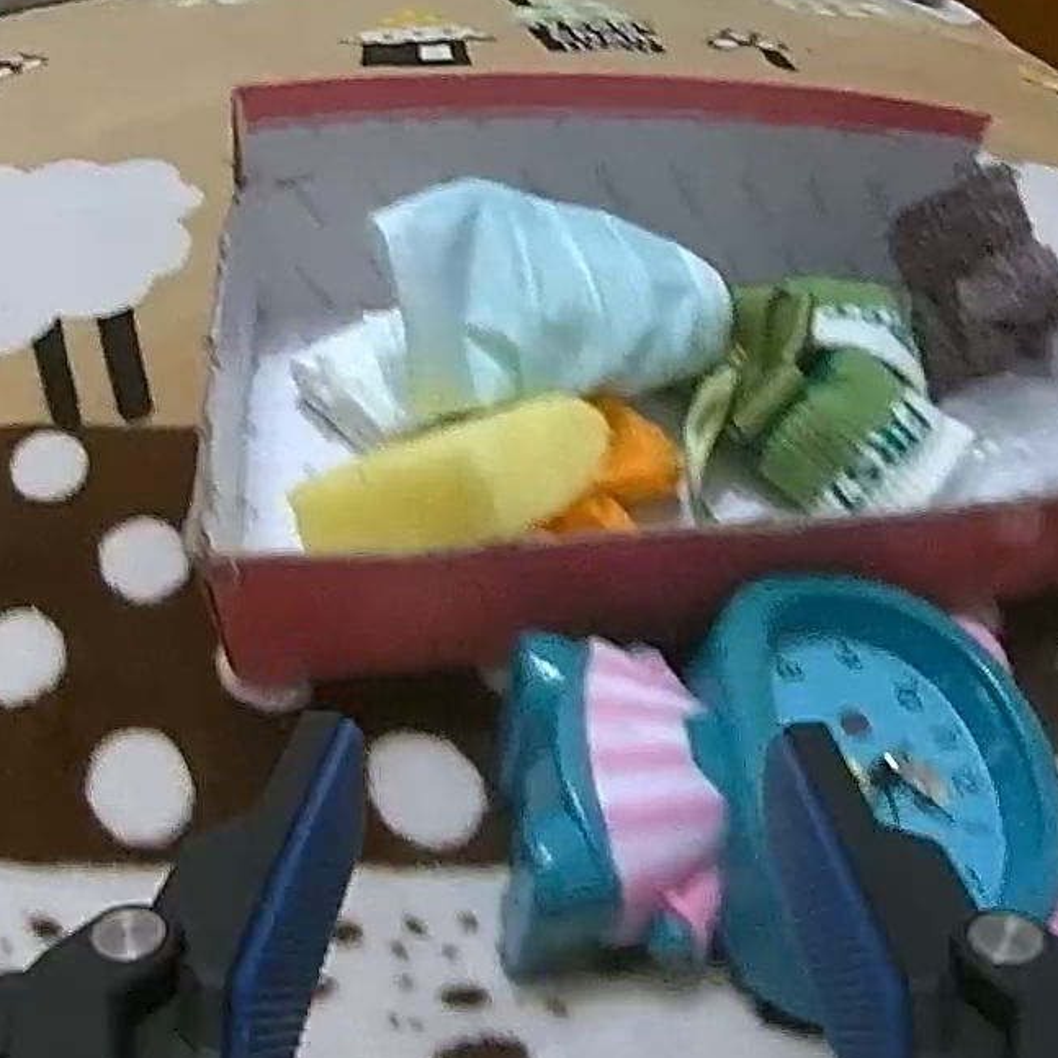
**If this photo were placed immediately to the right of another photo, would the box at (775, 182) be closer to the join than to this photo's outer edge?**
no

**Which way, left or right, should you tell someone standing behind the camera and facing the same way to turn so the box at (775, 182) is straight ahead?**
right

